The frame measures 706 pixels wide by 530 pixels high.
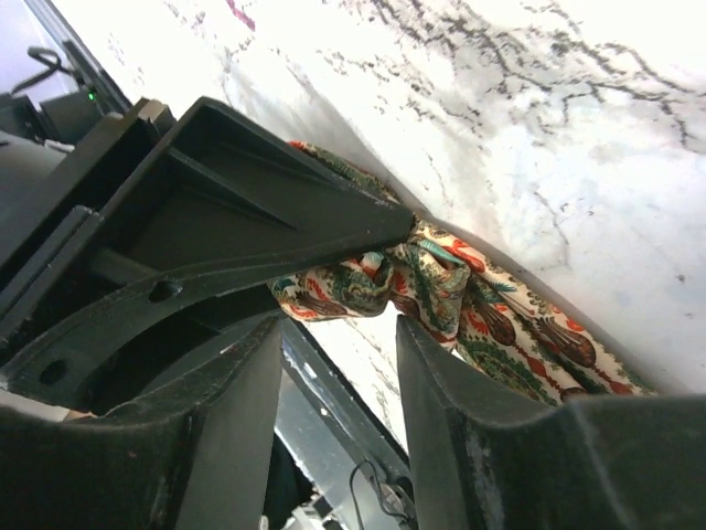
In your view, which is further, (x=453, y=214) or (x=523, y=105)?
(x=453, y=214)

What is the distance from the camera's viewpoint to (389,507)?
0.39 meters

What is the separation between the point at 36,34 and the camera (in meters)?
0.65

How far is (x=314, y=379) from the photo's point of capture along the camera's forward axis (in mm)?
392

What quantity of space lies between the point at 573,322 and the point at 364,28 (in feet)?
0.35

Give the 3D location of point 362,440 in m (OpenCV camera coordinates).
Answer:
(0.005, 0.149, 0.373)

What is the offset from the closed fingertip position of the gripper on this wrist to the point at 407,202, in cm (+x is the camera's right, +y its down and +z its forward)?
(2.5, -4.3, 0.8)

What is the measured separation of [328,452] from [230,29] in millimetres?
453

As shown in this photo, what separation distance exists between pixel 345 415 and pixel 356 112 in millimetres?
287

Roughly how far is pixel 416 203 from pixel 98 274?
0.10m

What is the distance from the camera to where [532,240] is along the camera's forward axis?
0.12 metres

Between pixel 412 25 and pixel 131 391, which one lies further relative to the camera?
pixel 131 391

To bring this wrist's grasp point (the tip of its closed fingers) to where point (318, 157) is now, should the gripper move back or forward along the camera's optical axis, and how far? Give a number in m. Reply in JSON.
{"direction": "forward", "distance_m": 0.020}

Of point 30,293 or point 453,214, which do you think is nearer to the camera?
point 30,293

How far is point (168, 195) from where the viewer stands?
0.454 feet

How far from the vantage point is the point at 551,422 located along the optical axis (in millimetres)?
40

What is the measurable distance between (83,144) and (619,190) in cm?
14.9

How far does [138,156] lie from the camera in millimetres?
146

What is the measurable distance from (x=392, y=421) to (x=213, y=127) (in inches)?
8.63

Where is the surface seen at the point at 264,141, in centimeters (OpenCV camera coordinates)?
(-3.0, -4.2, 14.3)

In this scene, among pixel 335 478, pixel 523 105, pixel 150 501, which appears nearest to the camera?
pixel 150 501

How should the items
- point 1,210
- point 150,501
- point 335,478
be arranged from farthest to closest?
point 335,478, point 1,210, point 150,501

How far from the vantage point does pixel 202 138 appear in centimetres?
14.4

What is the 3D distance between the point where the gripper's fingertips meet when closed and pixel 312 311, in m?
0.01

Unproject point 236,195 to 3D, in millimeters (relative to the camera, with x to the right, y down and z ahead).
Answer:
(-37, -22, 135)

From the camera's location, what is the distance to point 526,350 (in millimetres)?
132

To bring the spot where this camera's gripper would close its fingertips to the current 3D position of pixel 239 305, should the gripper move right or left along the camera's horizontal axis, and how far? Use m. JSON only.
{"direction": "left", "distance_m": 0.037}
